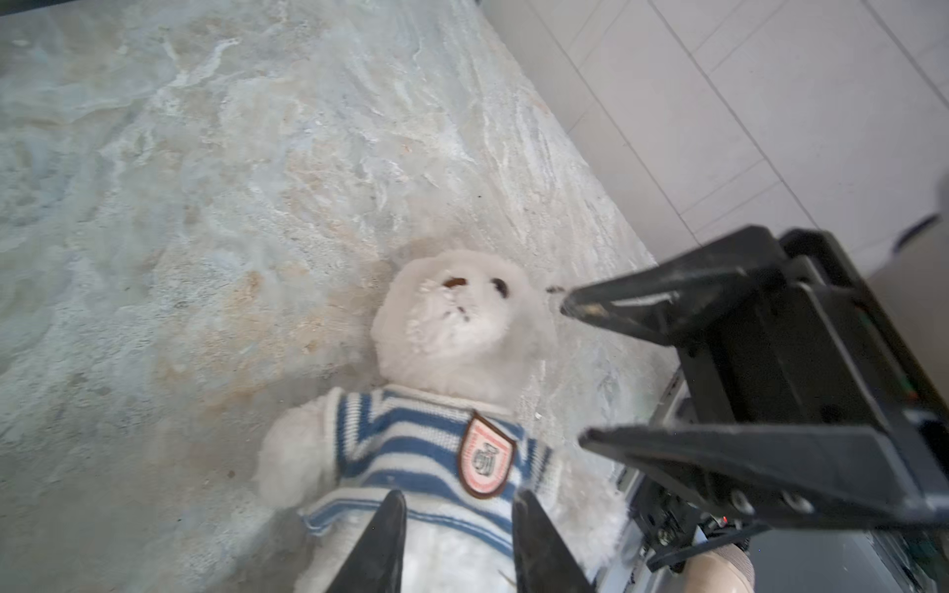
Would the gripper be moving away from the fluffy white plush teddy bear if it shifted to the right? True or false? Answer: true
How must the small knitted shirt seen at x=397, y=427 translate in the camera frame (left/right, up/down, forward/back) to arrive where the fluffy white plush teddy bear seen at x=430, y=437 is? Give it in centimeters. No need to be exact. Answer: right: 2 centimeters, down: 0 centimeters, back: 0 centimeters
